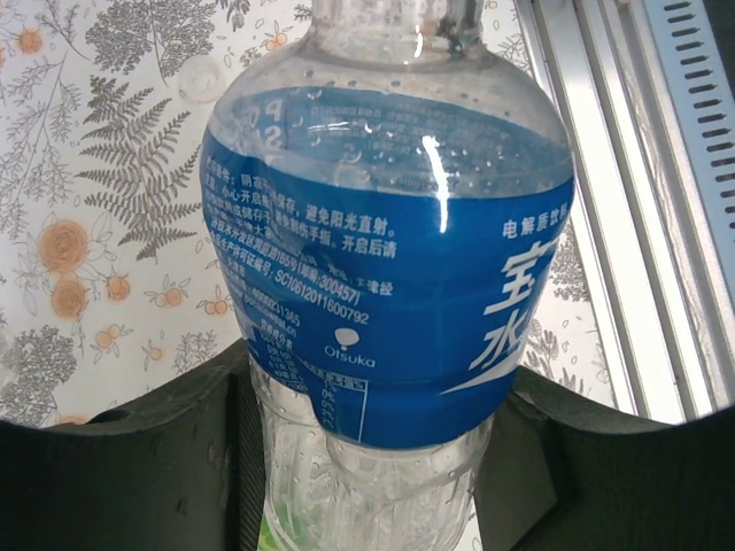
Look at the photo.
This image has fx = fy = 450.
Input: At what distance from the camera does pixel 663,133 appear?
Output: 0.315 meters
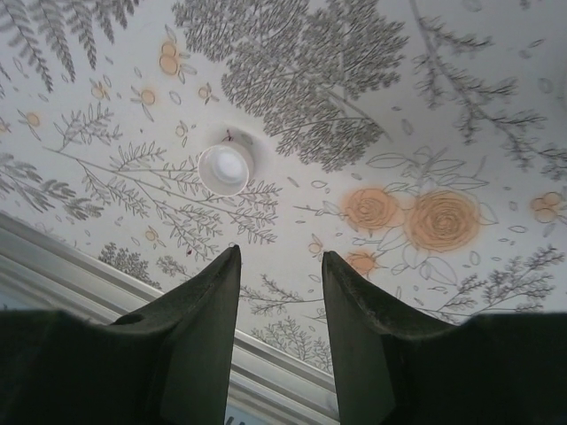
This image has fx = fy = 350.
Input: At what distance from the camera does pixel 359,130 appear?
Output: 0.188 meters
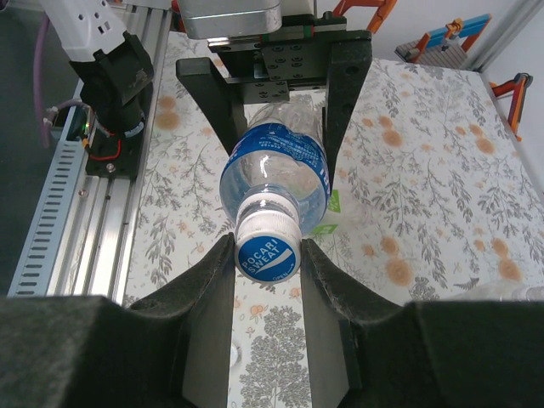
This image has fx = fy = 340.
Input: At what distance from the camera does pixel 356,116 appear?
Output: 0.638 meters
